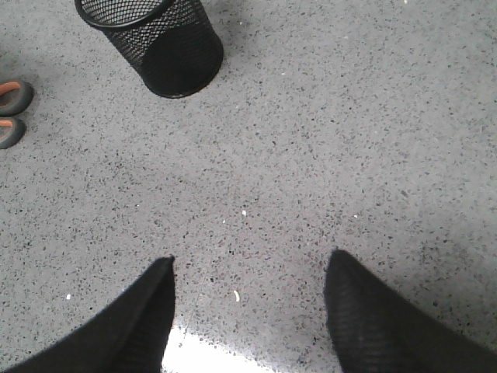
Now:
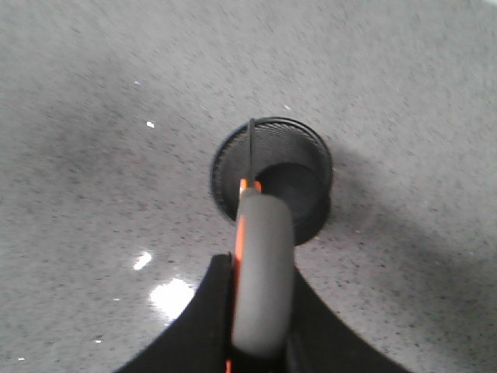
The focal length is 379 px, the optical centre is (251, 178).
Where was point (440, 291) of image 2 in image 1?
[336, 71]
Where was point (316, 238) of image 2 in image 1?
[218, 76]
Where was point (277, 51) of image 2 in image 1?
out of view
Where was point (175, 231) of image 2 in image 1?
[82, 123]
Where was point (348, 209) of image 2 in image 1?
[239, 42]
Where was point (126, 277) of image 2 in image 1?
[41, 179]
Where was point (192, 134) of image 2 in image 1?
[79, 39]
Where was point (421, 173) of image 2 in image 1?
out of view
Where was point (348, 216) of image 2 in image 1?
[240, 48]
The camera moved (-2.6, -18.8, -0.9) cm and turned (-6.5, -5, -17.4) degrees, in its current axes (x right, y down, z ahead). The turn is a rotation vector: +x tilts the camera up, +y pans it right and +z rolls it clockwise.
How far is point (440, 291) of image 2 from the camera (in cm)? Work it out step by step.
Same point in image 1: (336, 71)
Lens distortion: small
Corrected for the turn = (336, 71) rotated by (6.5, 5, 17.4) degrees = (412, 58)
Disparity in y = 58 - 291 = -233 px
Pixels from centre = 58 - 178 = -120 px
Depth = (focal length * move down - pixels from centre * move ahead) / disparity = (379 * (-18.8) - (-120) * (-0.9)) / (-233) = (-7125.2 - 108) / (-233) = -7233.2 / (-233) = 31.0 cm
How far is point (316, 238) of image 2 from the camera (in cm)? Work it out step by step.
Same point in image 1: (218, 76)
Lens distortion: small
Corrected for the turn = (218, 76) rotated by (6.5, 5, 17.4) degrees = (290, 28)
Disparity in y = 28 - 238 = -210 px
Pixels from centre = 28 - 178 = -150 px
Depth = (focal length * move down - pixels from centre * move ahead) / disparity = (379 * (-18.8) - (-150) * (-0.9)) / (-210) = (-7125.2 - 135) / (-210) = -7260.2 / (-210) = 34.6 cm
